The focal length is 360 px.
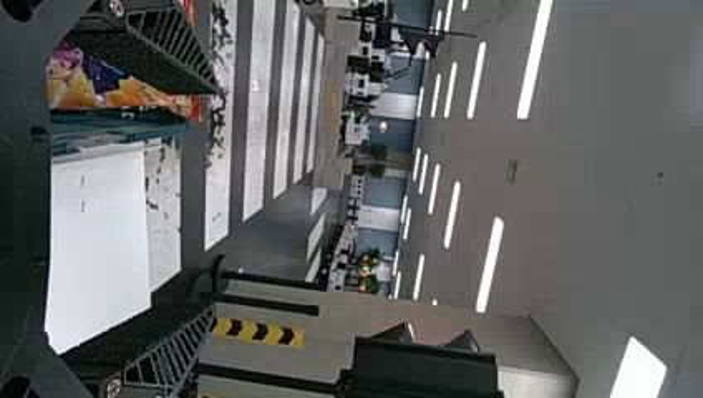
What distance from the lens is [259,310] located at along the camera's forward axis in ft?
9.12

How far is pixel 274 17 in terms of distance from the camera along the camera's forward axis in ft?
11.27

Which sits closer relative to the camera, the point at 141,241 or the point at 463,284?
the point at 141,241

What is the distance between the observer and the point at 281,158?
435.8cm

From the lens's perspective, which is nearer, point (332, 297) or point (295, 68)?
point (332, 297)

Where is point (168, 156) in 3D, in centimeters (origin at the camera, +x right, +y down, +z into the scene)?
(-103.3, -22.9, 201.7)

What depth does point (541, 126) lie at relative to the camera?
3.47m

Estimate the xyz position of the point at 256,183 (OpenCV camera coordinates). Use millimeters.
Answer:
(-944, -139, 3558)

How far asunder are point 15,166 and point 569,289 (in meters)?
3.16

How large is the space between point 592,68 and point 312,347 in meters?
2.97

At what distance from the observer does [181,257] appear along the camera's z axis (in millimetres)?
2304

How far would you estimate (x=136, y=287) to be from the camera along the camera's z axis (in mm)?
668

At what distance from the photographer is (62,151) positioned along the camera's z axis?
297 mm

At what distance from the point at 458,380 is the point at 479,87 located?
5.23 meters

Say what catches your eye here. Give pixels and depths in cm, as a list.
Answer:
- orange bag [106, 80]: 39.0 cm

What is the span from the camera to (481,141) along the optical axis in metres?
5.38

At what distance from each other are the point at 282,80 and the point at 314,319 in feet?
8.50
